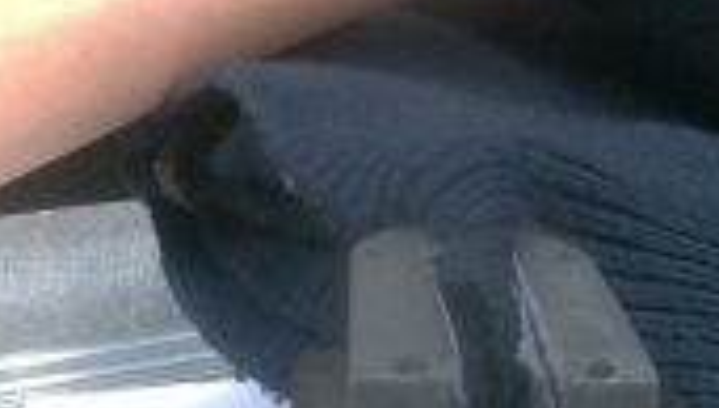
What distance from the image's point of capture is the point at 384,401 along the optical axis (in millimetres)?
78

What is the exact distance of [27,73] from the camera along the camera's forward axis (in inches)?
6.51

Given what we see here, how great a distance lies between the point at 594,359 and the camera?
0.259ft

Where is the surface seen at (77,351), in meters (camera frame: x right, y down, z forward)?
(-0.388, 0.204, 1.261)

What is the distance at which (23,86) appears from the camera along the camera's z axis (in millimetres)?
166

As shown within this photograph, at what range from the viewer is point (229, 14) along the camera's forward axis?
0.584 ft

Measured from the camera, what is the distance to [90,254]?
4.644ft

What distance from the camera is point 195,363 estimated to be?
1.23 metres

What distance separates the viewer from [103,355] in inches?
49.12

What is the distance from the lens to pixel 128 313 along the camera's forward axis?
131.1 centimetres
